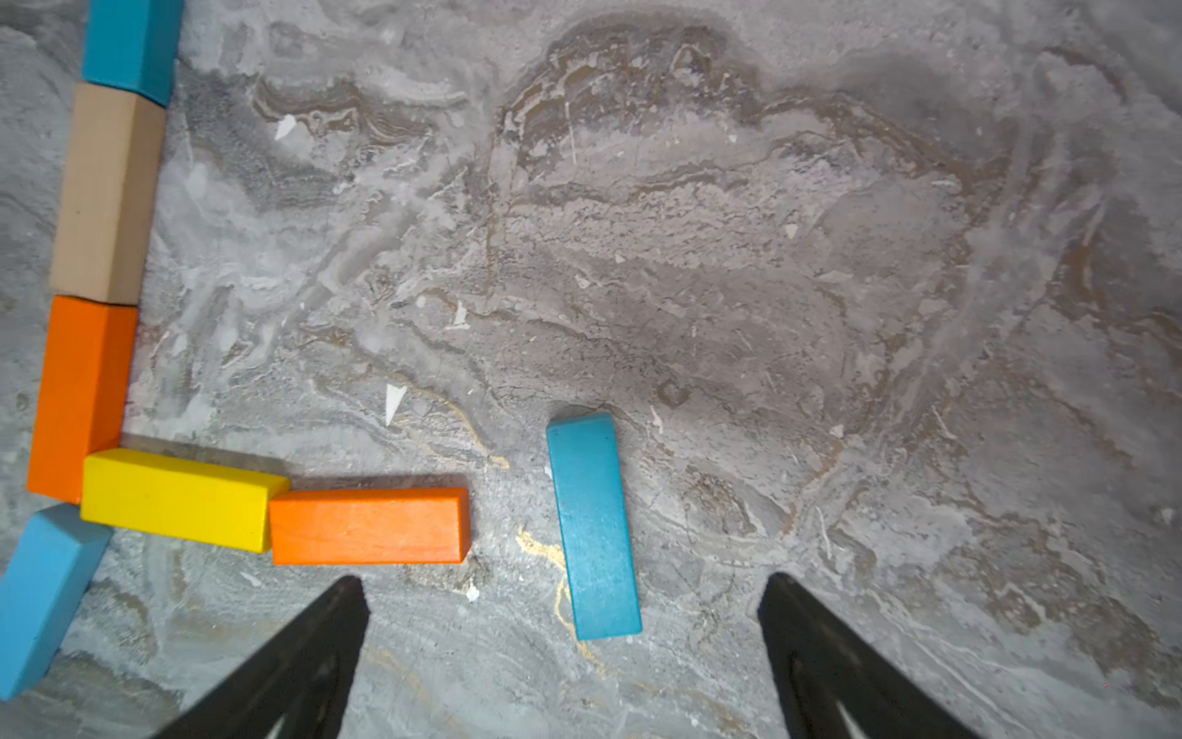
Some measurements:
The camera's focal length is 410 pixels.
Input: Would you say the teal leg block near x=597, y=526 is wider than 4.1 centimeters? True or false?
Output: false
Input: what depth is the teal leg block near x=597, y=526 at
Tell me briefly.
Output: 18.0 centimeters.
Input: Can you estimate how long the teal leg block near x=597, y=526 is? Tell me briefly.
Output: 9.1 centimeters or so.
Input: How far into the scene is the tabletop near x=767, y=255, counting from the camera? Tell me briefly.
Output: Looks like 18.7 centimeters.
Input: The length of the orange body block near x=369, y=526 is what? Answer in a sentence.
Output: I'd say 9.2 centimeters.
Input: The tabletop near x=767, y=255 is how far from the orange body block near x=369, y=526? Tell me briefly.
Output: Estimated: 21.4 centimeters.
